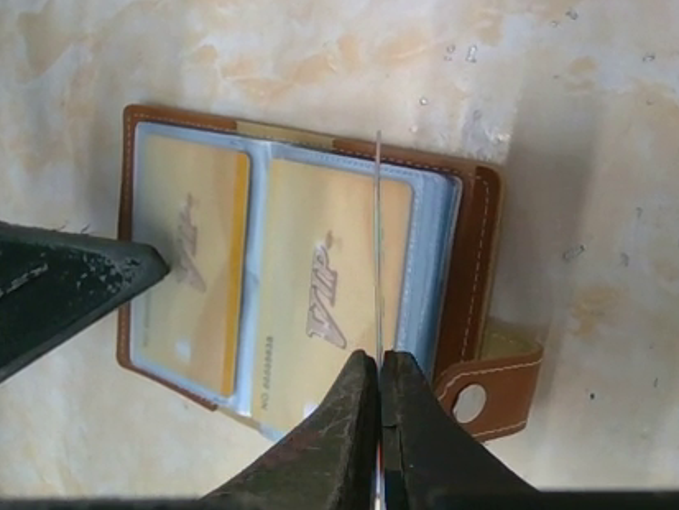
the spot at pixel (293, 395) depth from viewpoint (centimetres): 22.4
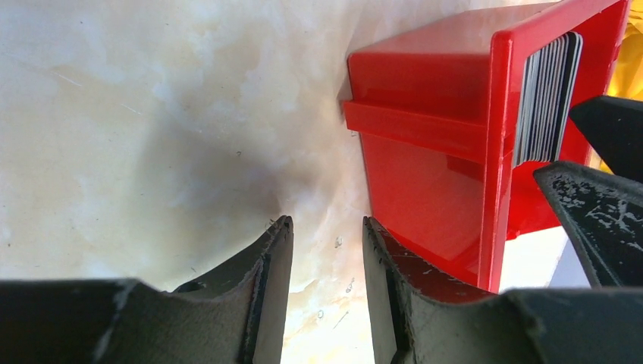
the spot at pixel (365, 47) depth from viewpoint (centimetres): 15.6
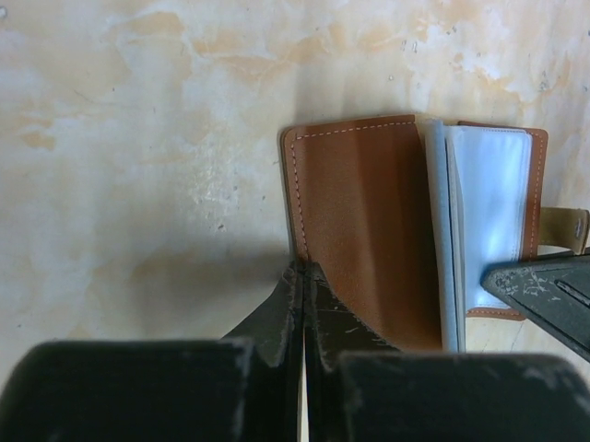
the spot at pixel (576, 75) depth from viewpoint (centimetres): 25.1
